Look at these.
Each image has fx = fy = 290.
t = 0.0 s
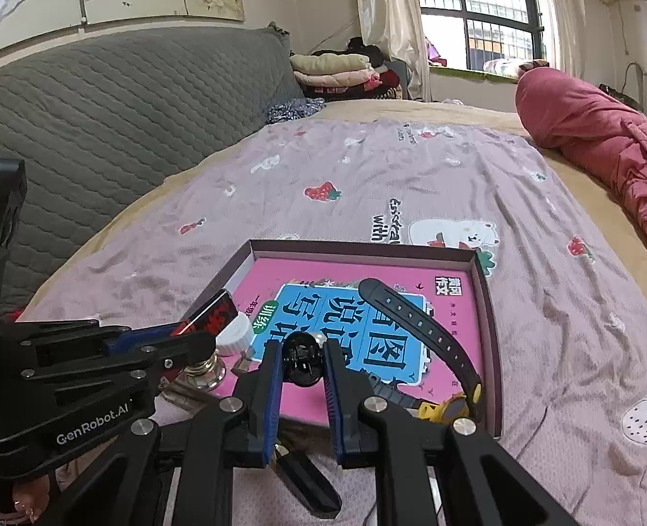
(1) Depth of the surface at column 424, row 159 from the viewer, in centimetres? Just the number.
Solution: 61.9
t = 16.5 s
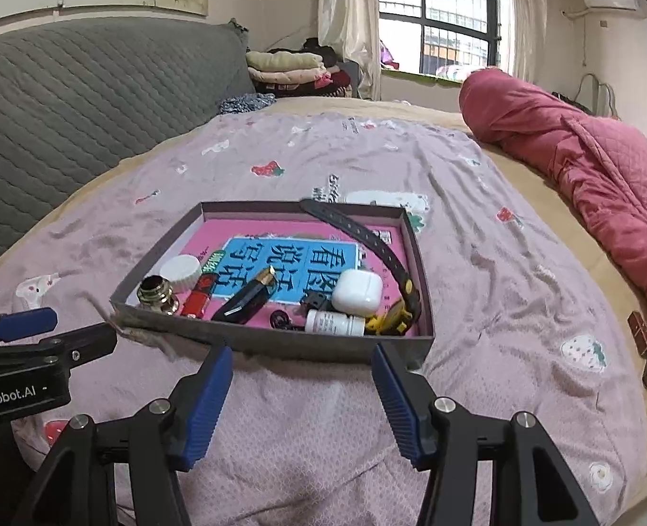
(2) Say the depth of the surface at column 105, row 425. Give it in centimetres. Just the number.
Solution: 5.8
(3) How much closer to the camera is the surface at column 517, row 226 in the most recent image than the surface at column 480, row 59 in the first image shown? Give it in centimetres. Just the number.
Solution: 197.1
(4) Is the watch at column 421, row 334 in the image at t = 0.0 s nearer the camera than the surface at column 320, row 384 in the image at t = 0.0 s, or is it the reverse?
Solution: watch at column 421, row 334 in the image at t = 0.0 s
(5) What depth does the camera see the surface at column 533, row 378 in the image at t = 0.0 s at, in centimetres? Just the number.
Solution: 20.6
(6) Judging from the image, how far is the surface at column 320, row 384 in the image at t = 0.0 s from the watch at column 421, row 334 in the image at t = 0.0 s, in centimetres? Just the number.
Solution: 11.8
